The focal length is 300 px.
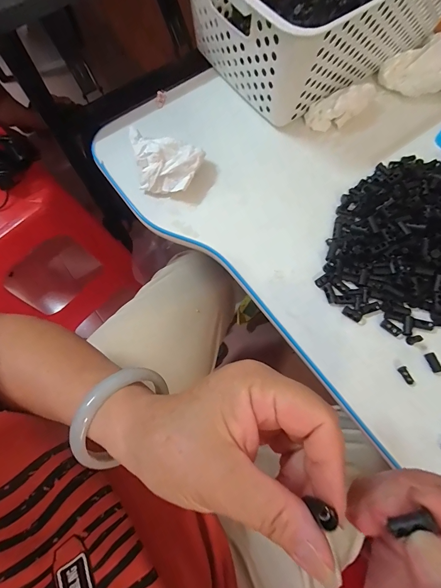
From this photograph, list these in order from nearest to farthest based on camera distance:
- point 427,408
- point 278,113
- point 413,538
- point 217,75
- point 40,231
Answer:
point 413,538 < point 427,408 < point 278,113 < point 217,75 < point 40,231

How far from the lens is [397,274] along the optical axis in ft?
0.99

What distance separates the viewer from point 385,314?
295 mm

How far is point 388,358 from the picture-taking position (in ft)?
0.94

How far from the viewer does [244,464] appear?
0.436 ft

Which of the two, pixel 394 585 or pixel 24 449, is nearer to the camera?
pixel 394 585

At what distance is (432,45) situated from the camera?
0.37 meters

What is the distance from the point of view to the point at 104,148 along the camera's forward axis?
369 mm

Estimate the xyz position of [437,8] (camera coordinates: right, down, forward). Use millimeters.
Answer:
(278, -366, 387)

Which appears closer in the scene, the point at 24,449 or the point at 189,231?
the point at 24,449

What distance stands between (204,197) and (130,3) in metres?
1.23

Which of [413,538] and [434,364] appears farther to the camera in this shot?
[434,364]

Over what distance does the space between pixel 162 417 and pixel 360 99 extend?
40.1cm

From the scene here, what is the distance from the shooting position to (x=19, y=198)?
54.4 centimetres

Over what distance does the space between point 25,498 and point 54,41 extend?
153.0 cm

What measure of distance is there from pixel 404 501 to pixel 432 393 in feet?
0.65

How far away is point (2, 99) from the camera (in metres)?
1.04

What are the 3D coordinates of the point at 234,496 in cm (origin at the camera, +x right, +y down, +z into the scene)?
(0.6, 8.5, 12.7)

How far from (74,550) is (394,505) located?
19.8 cm

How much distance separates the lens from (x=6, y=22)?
0.924 feet

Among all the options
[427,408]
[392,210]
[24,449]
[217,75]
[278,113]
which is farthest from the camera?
[217,75]

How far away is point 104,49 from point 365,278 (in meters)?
1.49

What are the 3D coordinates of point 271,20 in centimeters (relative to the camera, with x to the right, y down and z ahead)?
(4.5, -23.8, 26.4)
